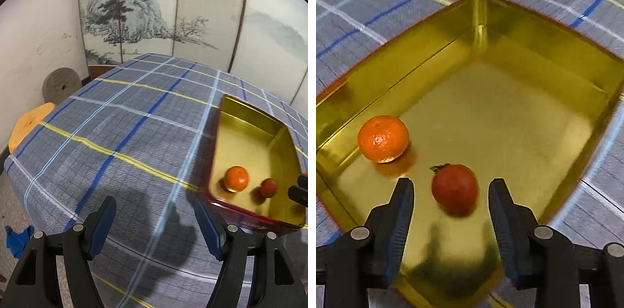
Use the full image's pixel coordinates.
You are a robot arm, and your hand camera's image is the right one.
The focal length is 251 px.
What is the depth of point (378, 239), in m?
0.075
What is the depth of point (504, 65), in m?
0.239
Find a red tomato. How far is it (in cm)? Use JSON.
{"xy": [455, 189], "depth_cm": 15.1}
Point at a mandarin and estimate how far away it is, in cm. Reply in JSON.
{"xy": [383, 138], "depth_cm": 17.1}
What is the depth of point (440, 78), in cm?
23.6
